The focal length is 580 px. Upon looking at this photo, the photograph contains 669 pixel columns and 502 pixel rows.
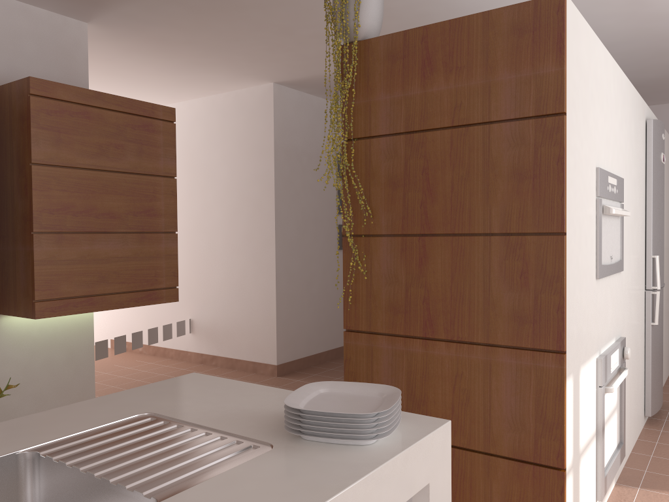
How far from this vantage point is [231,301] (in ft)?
17.2

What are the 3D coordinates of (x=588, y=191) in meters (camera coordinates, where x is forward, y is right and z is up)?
(2.24, 0.98, 0.23)

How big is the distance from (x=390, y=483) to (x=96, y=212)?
2.60 m

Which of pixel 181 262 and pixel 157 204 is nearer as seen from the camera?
pixel 157 204

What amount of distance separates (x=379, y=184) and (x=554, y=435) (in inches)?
44.3

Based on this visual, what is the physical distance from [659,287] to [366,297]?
2195 mm

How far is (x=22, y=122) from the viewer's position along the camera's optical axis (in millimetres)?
2899

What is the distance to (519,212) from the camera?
2022 mm

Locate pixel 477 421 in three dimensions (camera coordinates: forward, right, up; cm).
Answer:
(213, 53, -63)

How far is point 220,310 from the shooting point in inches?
210

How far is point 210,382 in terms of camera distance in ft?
5.26

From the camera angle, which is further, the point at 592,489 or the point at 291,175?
the point at 291,175

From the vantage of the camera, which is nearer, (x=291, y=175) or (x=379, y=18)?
(x=379, y=18)

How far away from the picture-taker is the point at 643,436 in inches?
135

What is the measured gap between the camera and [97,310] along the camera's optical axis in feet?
10.4

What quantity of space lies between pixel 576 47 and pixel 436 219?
0.78m

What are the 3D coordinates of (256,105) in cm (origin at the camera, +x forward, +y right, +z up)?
(500, -67, 126)

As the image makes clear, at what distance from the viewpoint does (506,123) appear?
2.04 metres

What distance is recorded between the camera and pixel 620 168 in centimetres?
284

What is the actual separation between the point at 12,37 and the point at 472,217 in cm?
268

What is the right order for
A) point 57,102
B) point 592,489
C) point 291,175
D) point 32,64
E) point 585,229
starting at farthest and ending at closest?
point 291,175, point 32,64, point 57,102, point 592,489, point 585,229

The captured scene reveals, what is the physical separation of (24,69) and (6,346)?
1.52 metres

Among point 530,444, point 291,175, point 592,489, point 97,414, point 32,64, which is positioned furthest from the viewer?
point 291,175
